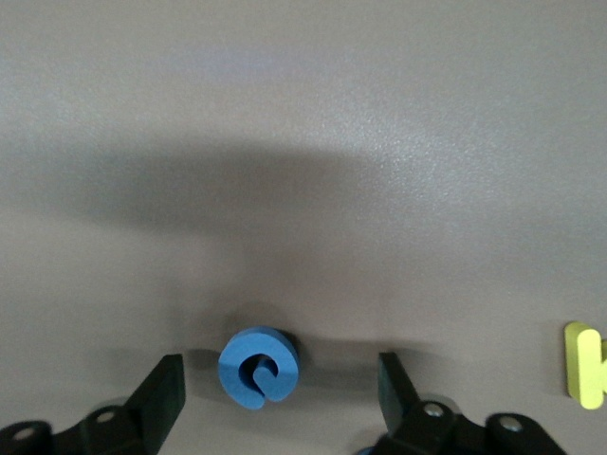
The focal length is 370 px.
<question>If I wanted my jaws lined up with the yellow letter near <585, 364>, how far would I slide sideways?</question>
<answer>Roughly 119 mm right for the yellow letter near <585, 364>.</answer>
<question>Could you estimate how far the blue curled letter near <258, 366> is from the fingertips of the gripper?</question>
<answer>I estimate 20 mm.</answer>
